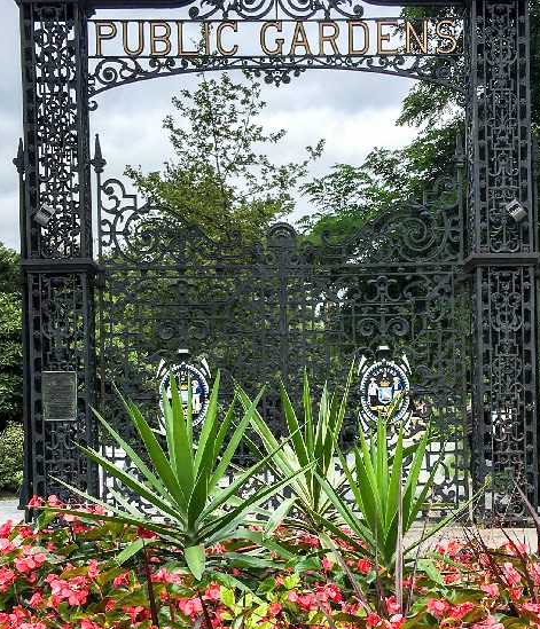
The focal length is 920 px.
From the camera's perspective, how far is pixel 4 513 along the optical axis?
13.0 meters

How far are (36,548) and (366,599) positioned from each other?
1.27 metres

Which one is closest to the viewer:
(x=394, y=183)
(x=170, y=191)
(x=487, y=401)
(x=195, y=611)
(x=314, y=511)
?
(x=195, y=611)

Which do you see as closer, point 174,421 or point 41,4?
point 174,421

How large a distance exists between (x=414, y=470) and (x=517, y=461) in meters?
6.95

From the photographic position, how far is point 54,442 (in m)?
9.42

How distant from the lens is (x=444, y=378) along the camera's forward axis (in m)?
9.70

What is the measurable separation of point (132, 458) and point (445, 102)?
11.9 meters

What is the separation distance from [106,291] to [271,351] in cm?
185

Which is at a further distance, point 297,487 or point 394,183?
point 394,183

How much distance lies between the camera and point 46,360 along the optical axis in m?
9.53

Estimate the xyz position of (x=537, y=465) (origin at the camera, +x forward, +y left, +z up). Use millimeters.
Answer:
(9690, -2890, -1629)

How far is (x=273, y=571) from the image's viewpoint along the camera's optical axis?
312 cm

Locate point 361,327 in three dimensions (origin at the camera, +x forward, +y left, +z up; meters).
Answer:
(9.79, -0.98, -0.14)

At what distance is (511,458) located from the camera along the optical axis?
369 inches

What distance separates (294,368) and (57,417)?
2.50m

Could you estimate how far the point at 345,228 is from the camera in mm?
13967

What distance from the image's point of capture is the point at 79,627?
102 inches

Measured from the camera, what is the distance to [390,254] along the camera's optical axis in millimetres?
9923

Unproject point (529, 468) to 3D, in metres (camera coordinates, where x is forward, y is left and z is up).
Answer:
(9.19, -2.66, -1.57)

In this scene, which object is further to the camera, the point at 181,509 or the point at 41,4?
the point at 41,4

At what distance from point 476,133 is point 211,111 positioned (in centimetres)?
1155

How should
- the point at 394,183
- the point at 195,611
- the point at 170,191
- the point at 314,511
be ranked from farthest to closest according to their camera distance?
1. the point at 170,191
2. the point at 394,183
3. the point at 314,511
4. the point at 195,611
